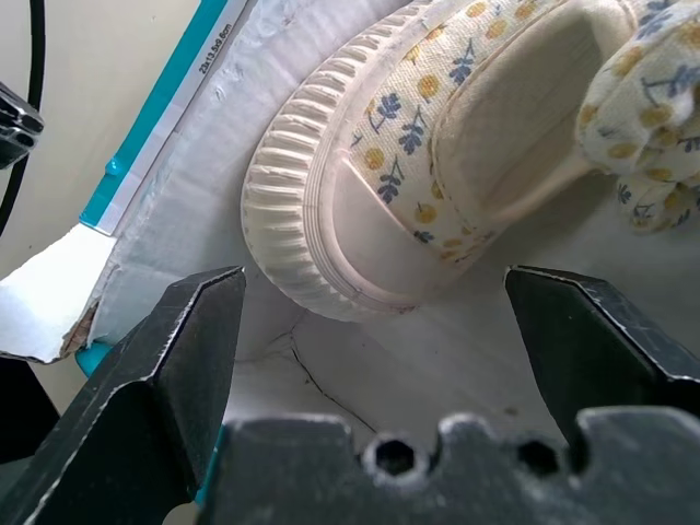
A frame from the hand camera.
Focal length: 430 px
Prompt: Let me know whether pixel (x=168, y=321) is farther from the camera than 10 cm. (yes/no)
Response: No

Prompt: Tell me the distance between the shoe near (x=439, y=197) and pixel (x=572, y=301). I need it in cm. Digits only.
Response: 4.6

